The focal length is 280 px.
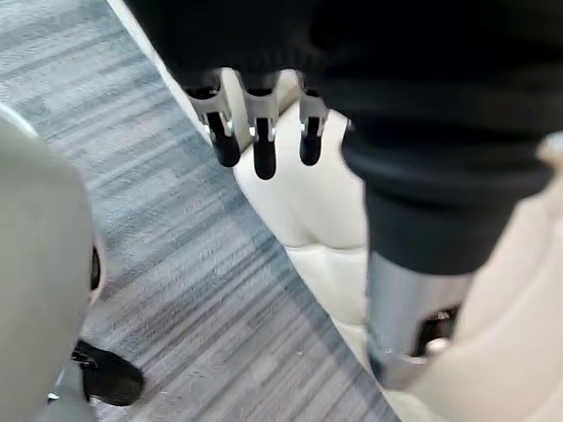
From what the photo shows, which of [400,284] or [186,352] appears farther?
[186,352]

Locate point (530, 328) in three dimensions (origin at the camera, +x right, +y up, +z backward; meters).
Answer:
(0.332, -0.156, -0.356)

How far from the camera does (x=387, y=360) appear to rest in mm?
83

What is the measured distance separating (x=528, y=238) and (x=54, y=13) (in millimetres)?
921

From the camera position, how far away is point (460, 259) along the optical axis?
0.059 m

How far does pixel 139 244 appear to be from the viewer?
0.571 meters

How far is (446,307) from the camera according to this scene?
2.63 inches

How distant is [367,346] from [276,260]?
590 millimetres

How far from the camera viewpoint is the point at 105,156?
1.887 feet

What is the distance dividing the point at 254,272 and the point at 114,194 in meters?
0.327

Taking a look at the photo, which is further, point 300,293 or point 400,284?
point 300,293

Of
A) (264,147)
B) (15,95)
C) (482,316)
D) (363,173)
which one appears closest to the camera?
(363,173)

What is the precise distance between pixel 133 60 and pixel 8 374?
64.4cm

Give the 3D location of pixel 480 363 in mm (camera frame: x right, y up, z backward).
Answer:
(254, -195, -344)

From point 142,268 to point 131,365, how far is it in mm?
178

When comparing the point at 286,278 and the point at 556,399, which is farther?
the point at 286,278

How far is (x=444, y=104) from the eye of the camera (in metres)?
0.048

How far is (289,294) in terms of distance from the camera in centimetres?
67.1

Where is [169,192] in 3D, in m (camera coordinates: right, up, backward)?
(-0.236, 0.039, -0.609)

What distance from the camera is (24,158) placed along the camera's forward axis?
189mm

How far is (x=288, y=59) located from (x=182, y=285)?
0.595 meters

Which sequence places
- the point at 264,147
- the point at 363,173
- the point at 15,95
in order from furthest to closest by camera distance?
the point at 15,95 → the point at 264,147 → the point at 363,173

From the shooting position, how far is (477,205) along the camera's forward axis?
53 mm
